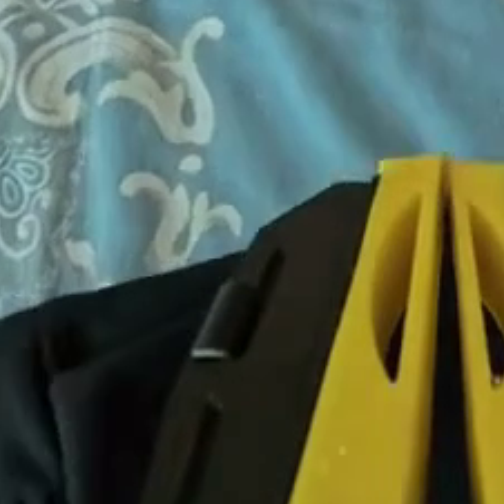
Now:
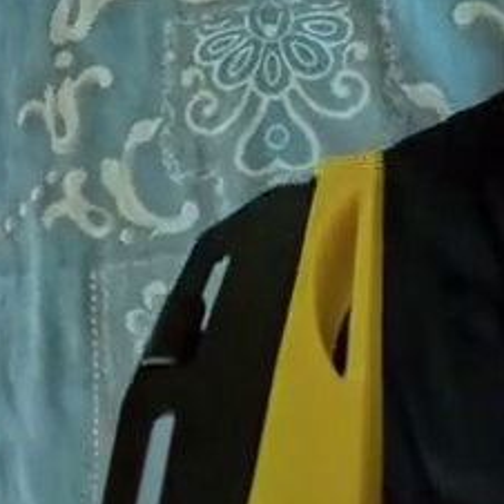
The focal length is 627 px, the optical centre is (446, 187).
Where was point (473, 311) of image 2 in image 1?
[14, 462]
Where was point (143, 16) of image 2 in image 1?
out of view
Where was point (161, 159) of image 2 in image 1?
out of view
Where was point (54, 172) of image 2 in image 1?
out of view
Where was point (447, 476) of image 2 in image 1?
out of view
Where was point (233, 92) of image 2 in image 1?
out of view
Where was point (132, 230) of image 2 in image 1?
out of view
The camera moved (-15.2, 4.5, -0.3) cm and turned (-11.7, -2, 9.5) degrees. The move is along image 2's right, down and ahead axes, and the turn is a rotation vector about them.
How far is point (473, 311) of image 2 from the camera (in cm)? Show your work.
Same point in image 1: (14, 462)
Lens distortion: too large to triangulate
Depth ~ 22.2 cm
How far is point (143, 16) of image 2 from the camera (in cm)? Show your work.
Same point in image 1: out of view, so can't triangulate
Depth ~ 30.3 cm
